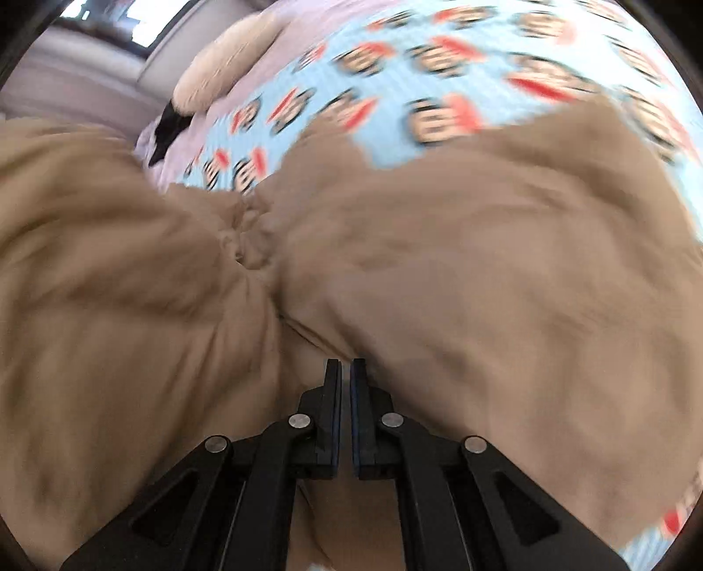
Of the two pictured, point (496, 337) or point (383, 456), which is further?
point (496, 337)

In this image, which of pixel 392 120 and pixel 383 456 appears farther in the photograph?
pixel 392 120

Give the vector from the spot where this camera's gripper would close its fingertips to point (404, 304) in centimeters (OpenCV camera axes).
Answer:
(2.3, -3.5, -2.3)

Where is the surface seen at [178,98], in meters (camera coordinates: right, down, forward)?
(-0.427, -0.521, 0.451)

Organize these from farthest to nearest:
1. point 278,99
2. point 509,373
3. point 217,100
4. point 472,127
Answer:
point 217,100 > point 278,99 > point 472,127 > point 509,373

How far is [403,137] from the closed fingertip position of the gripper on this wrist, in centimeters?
19.8

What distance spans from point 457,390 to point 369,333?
0.139ft

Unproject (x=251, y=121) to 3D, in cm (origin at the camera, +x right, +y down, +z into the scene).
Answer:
(-14.4, -27.6, 33.6)

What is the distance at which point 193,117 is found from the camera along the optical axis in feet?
1.870

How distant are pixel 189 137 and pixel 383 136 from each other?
2.001ft

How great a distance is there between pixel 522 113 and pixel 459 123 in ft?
0.190

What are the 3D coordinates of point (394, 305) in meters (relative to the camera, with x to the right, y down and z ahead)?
(0.020, 0.002, 0.108)

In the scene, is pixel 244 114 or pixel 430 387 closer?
pixel 430 387

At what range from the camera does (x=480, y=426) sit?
0.257ft

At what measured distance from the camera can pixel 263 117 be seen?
322 millimetres

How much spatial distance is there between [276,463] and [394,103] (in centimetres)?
28.6

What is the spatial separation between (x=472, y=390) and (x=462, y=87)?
0.255m

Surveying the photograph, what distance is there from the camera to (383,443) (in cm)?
6.6

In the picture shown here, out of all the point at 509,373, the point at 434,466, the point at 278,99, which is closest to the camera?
the point at 434,466

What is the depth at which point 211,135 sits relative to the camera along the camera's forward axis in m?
0.391

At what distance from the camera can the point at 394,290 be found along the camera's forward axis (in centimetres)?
11.0

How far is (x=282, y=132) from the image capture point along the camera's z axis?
29.0 centimetres

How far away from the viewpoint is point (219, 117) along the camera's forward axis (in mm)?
428

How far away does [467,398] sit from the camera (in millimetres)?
84

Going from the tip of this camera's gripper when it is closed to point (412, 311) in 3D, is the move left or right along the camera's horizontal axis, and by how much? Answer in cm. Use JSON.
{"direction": "right", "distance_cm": 2.6}

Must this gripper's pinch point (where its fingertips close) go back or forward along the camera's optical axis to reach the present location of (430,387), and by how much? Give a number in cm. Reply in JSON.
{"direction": "back", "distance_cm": 3.7}

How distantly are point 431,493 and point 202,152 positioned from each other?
552 mm
